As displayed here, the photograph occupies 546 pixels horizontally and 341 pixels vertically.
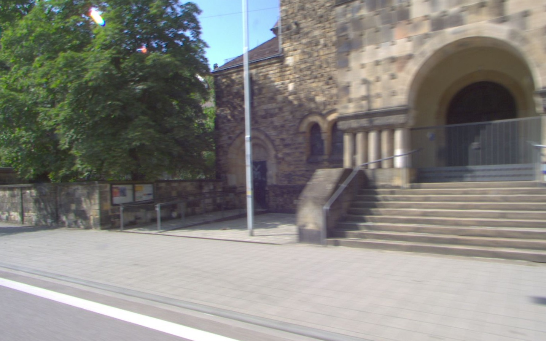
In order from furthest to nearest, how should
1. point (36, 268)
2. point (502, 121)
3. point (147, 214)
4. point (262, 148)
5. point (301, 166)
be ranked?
1. point (262, 148)
2. point (301, 166)
3. point (147, 214)
4. point (502, 121)
5. point (36, 268)

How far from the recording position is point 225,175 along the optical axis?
1908 centimetres

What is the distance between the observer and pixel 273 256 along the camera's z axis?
7785mm

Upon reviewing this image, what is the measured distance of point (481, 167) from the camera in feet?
33.0

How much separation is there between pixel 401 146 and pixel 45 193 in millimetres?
14467

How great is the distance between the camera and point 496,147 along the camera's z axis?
32.6 ft

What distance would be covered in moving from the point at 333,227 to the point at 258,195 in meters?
9.31

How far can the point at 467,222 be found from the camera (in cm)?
798

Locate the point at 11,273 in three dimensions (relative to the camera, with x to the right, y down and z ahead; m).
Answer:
(-5.08, 1.93, 7.42)

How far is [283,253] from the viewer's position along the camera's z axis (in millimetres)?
8174

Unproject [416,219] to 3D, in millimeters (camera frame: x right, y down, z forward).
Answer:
(3385, 1099, 8617)

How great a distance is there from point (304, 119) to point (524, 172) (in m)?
8.90

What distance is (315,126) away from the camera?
16745 millimetres

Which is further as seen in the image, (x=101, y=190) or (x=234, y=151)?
(x=234, y=151)

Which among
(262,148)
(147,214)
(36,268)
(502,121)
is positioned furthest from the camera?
(262,148)

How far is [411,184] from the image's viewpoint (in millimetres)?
10248

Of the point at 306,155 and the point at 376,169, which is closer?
the point at 376,169

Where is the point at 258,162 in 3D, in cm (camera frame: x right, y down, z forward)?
(-71, -39, 1838)

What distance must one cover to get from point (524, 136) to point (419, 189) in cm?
427

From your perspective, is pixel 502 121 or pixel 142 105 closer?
pixel 502 121

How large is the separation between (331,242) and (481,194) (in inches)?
152

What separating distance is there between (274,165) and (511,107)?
9.60 metres

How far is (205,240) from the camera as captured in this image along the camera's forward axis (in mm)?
10425
